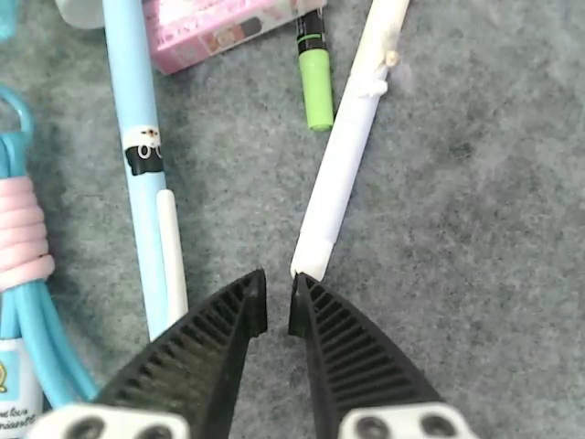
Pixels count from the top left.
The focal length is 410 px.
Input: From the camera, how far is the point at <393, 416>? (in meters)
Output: About 0.073 meters.
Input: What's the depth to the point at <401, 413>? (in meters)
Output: About 0.074 meters.
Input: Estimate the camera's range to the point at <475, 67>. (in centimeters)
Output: About 15.1 centimeters.
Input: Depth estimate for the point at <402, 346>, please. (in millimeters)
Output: About 139 millimeters.
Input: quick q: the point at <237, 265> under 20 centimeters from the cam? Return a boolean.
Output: True
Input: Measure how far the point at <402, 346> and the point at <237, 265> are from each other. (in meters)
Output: About 0.062 meters.
